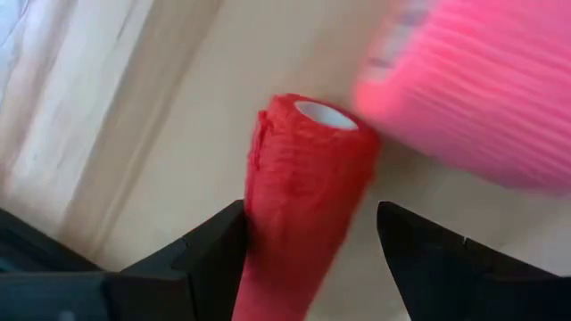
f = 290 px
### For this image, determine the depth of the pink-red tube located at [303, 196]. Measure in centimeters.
Roughly 8.9 cm.

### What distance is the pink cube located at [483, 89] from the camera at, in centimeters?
Roughly 6.7 cm.

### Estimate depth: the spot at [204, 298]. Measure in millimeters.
Roughly 65 mm.

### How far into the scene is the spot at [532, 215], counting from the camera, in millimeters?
Roughly 117 mm.

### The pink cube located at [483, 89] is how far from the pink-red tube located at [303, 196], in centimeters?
Roughly 5.4 cm.

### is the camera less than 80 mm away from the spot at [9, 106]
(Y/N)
N.

